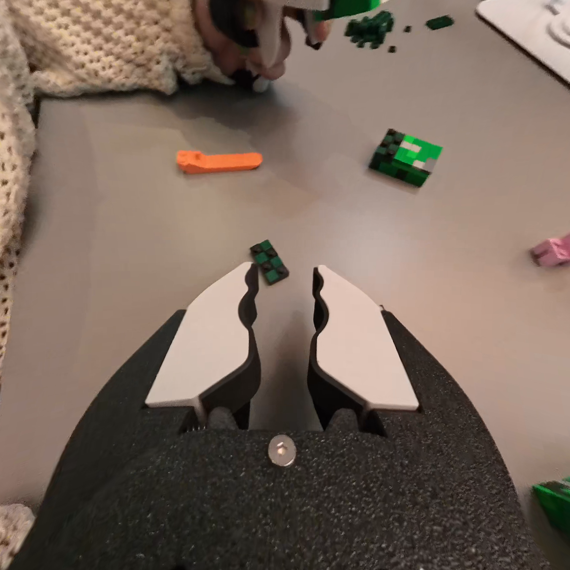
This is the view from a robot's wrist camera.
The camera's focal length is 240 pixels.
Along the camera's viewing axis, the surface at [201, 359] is 7.3 cm out.
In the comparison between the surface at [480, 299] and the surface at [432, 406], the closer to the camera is the surface at [432, 406].
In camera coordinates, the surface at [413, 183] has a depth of 20.7 cm.
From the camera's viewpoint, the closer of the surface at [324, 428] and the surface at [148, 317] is the surface at [324, 428].
